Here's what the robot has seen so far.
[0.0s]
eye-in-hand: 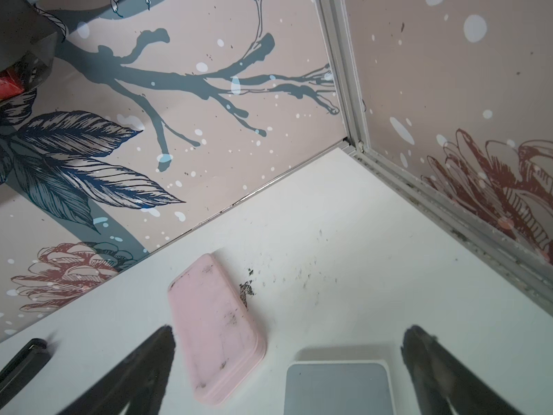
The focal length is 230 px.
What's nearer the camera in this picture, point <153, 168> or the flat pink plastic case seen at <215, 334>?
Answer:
the flat pink plastic case seen at <215, 334>
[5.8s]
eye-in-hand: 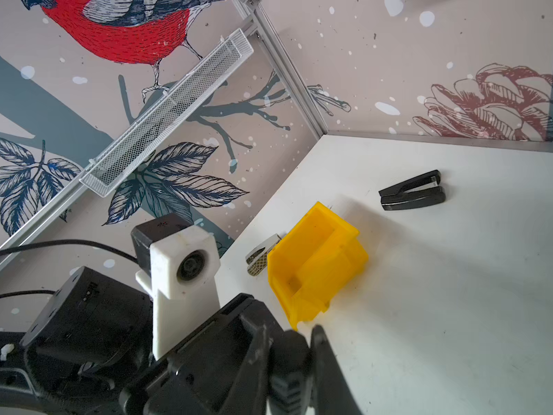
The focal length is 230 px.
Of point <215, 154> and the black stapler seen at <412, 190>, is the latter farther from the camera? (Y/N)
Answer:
N
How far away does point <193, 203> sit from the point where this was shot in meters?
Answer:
approximately 0.692 m
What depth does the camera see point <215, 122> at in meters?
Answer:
approximately 0.660 m
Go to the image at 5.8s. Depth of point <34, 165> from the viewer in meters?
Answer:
approximately 0.517 m
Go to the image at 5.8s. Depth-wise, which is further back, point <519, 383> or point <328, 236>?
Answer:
point <328, 236>
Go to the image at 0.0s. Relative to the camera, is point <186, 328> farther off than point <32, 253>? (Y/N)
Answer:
N
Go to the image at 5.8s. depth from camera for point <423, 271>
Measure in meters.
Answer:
approximately 0.336 m
